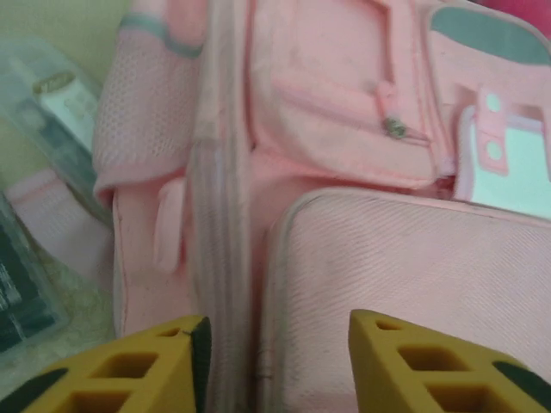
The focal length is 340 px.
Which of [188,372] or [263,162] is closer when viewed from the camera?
[188,372]

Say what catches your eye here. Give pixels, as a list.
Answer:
- clear plastic packet (47, 95)

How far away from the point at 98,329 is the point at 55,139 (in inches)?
4.13

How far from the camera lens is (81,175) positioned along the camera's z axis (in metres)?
0.183

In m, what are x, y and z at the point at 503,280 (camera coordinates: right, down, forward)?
(0.114, 0.036, 0.165)

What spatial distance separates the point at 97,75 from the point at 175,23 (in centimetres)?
7.1

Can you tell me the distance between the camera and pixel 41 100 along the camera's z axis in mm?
188

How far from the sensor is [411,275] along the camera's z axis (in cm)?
14.5

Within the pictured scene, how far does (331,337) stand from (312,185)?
6.8cm

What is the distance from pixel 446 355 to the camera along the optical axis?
0.222 ft

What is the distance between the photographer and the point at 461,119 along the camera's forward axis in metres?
0.202

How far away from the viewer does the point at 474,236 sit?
0.165 m

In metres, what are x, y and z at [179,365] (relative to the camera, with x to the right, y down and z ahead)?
(-0.018, 0.031, 0.066)

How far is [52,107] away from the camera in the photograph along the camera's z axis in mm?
188

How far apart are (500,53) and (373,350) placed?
27.4 centimetres

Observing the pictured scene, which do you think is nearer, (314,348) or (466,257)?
(314,348)

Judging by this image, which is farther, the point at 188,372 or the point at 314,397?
the point at 314,397

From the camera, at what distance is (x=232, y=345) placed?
115 millimetres
